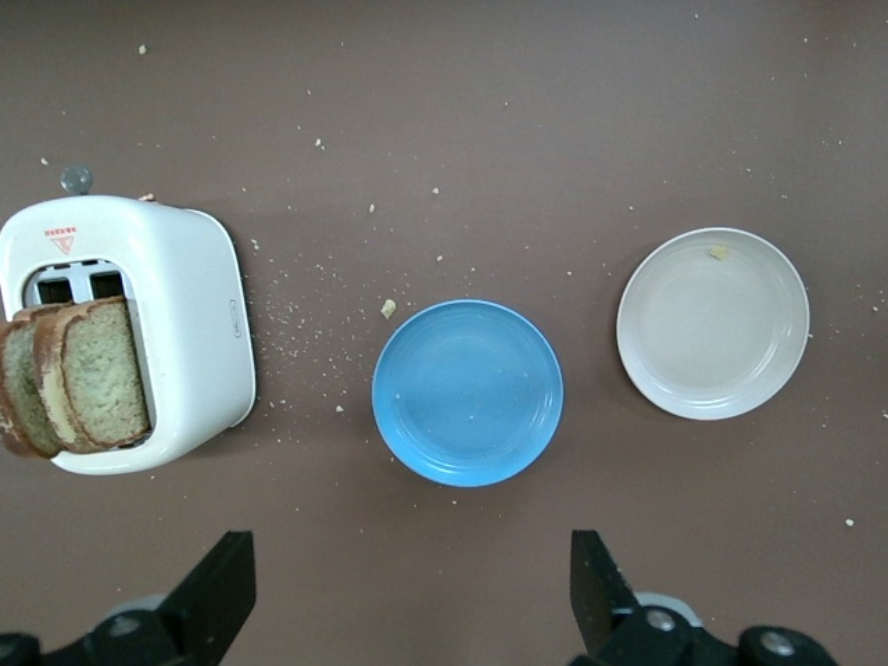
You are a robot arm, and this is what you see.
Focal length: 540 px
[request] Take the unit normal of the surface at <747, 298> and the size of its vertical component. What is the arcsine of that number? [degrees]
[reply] around 88 deg
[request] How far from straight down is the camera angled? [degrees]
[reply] around 6 deg
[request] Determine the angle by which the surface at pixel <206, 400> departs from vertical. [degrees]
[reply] around 2 deg
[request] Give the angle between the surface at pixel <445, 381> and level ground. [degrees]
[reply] around 3 deg
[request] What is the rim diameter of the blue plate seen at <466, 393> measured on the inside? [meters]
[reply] around 0.183 meters
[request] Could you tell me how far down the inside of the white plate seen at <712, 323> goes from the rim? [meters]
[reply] around 0.010 meters
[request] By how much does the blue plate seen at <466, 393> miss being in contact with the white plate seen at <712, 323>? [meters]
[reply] around 0.064 meters
